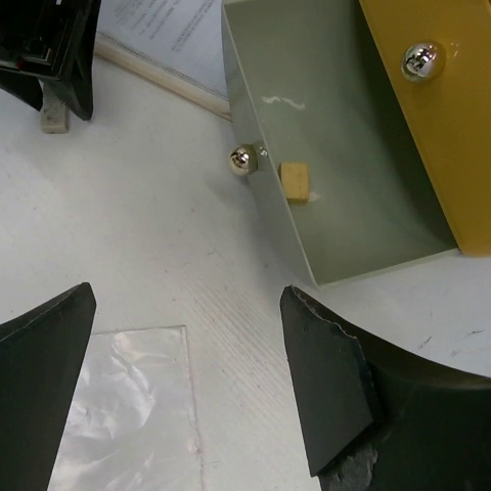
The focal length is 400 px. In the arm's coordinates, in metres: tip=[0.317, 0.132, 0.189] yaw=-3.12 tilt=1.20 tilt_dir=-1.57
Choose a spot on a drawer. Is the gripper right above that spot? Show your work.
Drawer: at (467, 115)
Where the gripper would land: (183, 339)
Error right in the image ≈ 0.156 m
Error up in the image ≈ 0.112 m
Image right, in the arm's axes = (cos(yaw), sin(yaw)) = (cos(-3.12), sin(-3.12)) = (-1.000, -0.022)
Image up, in the arm's axes = (-sin(yaw), cos(yaw)) = (0.022, -1.000)
Move = error right · image right + error up · image up = 0.156 · (-1.000, -0.022) + 0.112 · (0.022, -1.000) = (-0.154, -0.115) m
Target = tip + move = (0.317, 0.132) + (-0.154, -0.115) = (0.163, 0.017) m
Length of the move = √((-0.154)² + (-0.115)²) = 0.192 m
Lined up (within 0.02 m)? 0.192 ≥ 0.02, so no
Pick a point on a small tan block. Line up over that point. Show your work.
Small tan block: at (293, 173)
Where the gripper would land: (183, 339)
Error right in the image ≈ 0.084 m
Error up in the image ≈ 0.126 m
Image right, in the arm's axes = (cos(yaw), sin(yaw)) = (cos(-3.12), sin(-3.12)) = (-1.000, -0.022)
Image up, in the arm's axes = (-sin(yaw), cos(yaw)) = (0.022, -1.000)
Move = error right · image right + error up · image up = 0.084 · (-1.000, -0.022) + 0.126 · (0.022, -1.000) = (-0.081, -0.128) m
Target = tip + move = (0.317, 0.132) + (-0.081, -0.128) = (0.236, 0.004) m
Length of the move = √((-0.081)² + (-0.128)²) = 0.151 m
Already lined up (within 0.02 m)? 0.151 ≥ 0.02, so no
